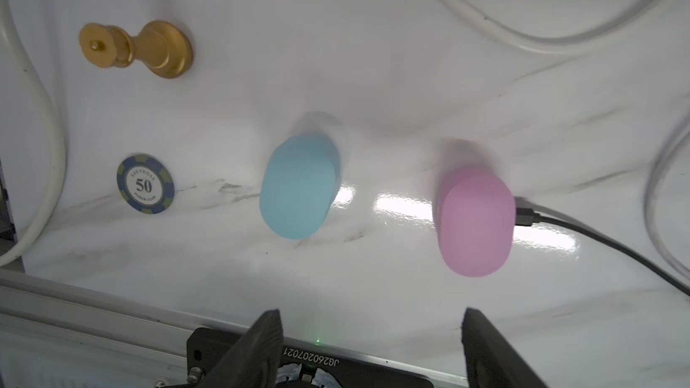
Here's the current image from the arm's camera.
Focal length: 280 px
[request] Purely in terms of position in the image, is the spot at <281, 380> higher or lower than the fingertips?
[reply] Lower.
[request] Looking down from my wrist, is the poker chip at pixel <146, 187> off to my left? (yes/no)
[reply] Yes.
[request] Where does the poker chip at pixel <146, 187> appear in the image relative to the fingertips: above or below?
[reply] Above.
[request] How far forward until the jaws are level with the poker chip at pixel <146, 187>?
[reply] Approximately 106 mm.
